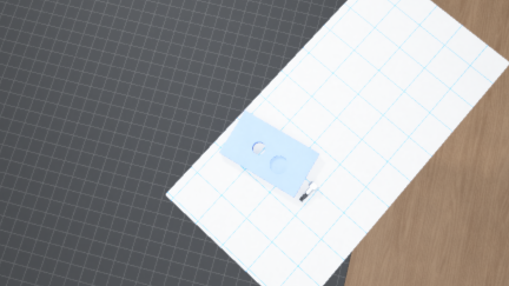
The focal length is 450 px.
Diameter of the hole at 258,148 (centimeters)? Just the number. 2.2
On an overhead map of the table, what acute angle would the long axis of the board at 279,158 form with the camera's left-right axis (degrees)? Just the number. 32
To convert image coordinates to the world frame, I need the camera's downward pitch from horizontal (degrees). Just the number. 80
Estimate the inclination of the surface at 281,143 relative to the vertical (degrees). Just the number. 90
